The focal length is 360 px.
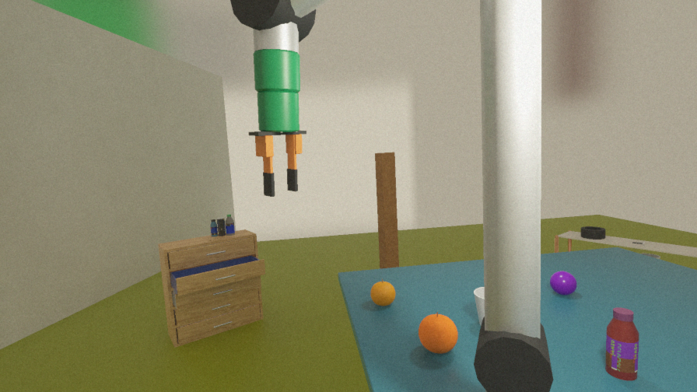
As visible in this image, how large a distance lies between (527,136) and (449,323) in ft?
1.529

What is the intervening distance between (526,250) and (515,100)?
0.602 feet

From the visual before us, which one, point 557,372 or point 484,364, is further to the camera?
point 557,372

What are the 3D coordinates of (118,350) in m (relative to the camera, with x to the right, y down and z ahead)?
(-1.515, 1.018, 2.358)

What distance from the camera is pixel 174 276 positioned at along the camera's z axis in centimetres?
237.7

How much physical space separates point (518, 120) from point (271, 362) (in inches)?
83.26

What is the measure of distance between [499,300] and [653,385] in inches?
16.79

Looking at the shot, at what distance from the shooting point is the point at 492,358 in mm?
459

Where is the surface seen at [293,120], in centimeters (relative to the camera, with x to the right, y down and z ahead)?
(-8.9, -12.1, 57.8)

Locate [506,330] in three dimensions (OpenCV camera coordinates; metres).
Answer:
(0.204, 0.173, 0.463)

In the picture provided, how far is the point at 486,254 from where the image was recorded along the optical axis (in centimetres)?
47.7

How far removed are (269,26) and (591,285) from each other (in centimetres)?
113.6

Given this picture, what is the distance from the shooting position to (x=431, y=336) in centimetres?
73.7

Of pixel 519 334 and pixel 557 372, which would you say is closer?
pixel 519 334

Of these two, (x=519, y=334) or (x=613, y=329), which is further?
(x=613, y=329)

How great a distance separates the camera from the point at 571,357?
0.723 metres

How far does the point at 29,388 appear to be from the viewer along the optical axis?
1995mm

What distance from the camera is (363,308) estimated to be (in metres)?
1.003

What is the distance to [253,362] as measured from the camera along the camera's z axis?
2131mm

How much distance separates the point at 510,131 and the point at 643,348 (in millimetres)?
652

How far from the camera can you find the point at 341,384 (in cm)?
188.6
